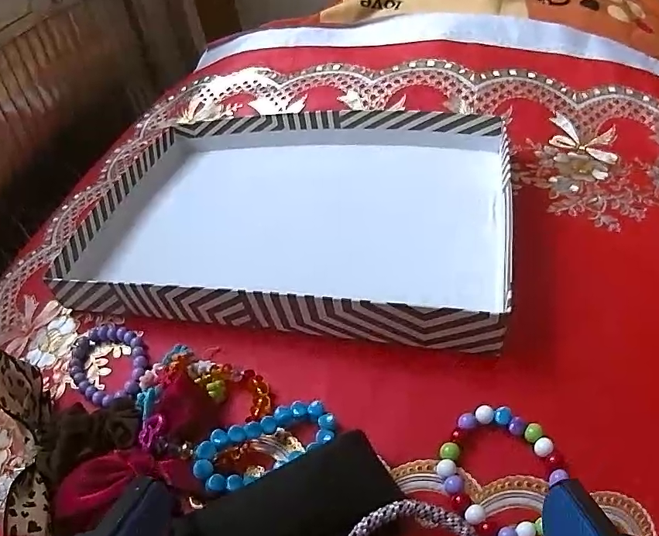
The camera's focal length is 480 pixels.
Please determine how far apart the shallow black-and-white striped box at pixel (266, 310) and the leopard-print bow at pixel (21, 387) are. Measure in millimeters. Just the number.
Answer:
169
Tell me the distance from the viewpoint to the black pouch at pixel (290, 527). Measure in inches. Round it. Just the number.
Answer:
7
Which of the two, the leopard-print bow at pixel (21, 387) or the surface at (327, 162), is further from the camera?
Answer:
surface at (327, 162)
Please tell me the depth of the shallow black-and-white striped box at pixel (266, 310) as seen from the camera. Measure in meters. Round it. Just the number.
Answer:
0.27
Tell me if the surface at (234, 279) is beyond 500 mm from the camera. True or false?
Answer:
False.
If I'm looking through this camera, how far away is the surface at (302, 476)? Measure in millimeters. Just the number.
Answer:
198
